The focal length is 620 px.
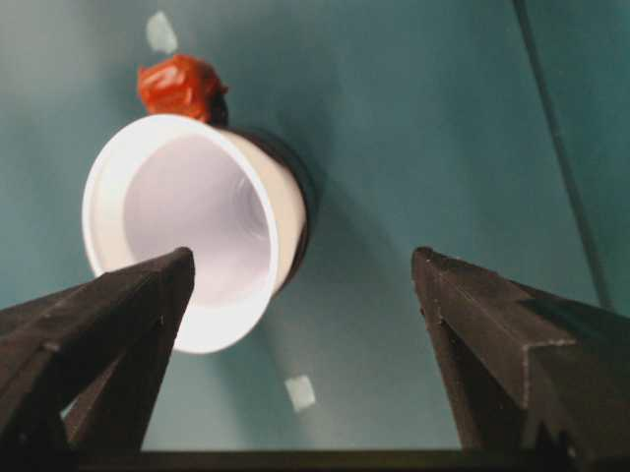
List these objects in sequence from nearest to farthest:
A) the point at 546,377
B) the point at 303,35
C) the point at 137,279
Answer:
the point at 546,377
the point at 137,279
the point at 303,35

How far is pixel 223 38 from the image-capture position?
0.278 metres

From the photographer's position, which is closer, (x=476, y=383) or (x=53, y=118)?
(x=476, y=383)

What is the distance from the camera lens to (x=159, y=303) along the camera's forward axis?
0.336ft

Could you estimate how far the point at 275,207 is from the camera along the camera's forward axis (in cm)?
20.9

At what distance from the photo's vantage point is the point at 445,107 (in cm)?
27.9

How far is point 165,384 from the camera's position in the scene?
0.314 metres

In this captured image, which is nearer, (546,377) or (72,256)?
(546,377)

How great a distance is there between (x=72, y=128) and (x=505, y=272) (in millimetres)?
217

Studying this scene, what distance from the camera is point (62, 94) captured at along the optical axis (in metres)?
0.287

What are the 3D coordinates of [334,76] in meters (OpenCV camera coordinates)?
(0.003, -0.086, 0.279)

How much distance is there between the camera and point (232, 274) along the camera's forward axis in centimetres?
26.6

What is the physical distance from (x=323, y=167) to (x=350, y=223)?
0.029 meters

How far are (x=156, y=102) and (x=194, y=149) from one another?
0.093ft

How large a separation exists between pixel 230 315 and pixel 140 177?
0.203ft

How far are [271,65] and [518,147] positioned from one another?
11.9 cm

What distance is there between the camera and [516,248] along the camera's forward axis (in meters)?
0.291

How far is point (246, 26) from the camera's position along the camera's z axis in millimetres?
276

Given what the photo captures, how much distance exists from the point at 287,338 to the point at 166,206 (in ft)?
0.308

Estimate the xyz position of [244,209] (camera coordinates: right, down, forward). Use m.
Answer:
(-0.038, -0.025, 0.287)

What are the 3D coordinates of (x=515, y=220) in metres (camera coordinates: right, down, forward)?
(0.088, -0.021, 0.288)

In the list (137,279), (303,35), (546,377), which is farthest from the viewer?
(303,35)
